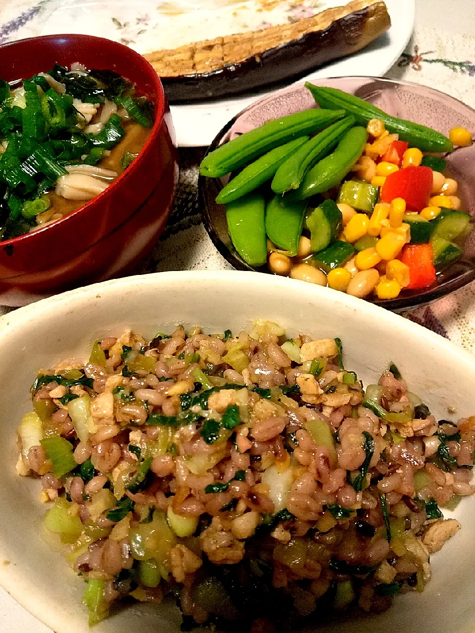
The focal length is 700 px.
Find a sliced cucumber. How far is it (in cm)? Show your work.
Pixel: (324, 225)
Edges: (315, 252), (332, 200)
Apparent size = √((332 − 315)² + (252 − 200)²) = 55 px
Physical size ≈ 2.3 cm
Depth = focal length × physical size ÷ apparent size = 700 × 2.3 ÷ 55 = 29.3 cm
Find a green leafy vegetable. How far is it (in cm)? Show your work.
Pixel: (365, 463)
Edges: (357, 492), (370, 435)
Apparent size = √((370 − 357)² + (492 − 435)²) = 58 px
Physical size ≈ 1.9 cm
Depth = focal length × physical size ÷ apparent size = 700 × 1.9 ÷ 58 = 22.9 cm
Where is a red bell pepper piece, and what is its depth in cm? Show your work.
Pixel: (409, 187)
Edges: (380, 192), (431, 183)
Apparent size = √((431 − 380)² + (192 − 183)²) = 52 px
Physical size ≈ 2.2 cm
Depth = focal length × physical size ÷ apparent size = 700 × 2.2 ÷ 52 = 29.6 cm
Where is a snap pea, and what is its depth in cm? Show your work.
Pixel: (390, 122)
Edges: (305, 85), (452, 150)
Apparent size = √((452 − 305)² + (150 − 85)²) = 161 px
Physical size ≈ 7.2 cm
Depth = focal length × physical size ÷ apparent size = 700 × 7.2 ÷ 161 = 31.3 cm
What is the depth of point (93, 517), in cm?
23.3
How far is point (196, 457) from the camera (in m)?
0.221
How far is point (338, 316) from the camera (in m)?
0.246
